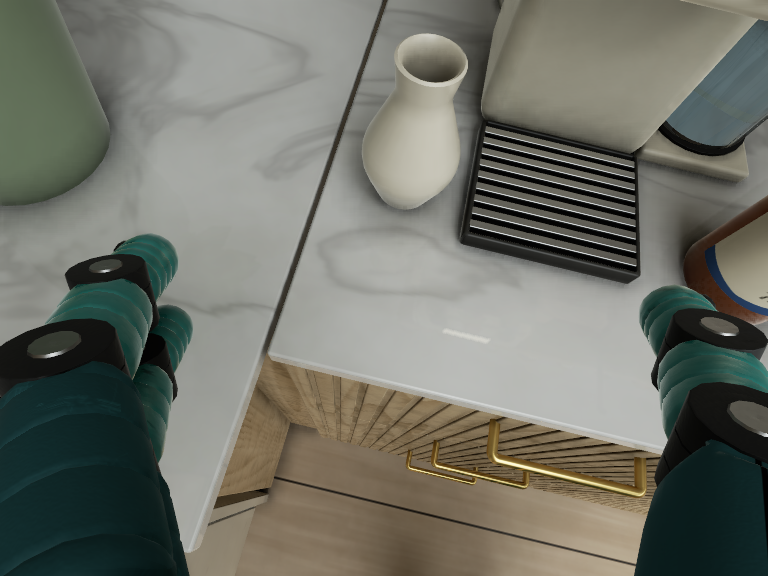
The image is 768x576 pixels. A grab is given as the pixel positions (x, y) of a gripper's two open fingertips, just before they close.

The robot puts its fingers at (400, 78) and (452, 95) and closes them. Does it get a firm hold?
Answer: No

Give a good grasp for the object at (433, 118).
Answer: [[372, 95], [469, 117]]

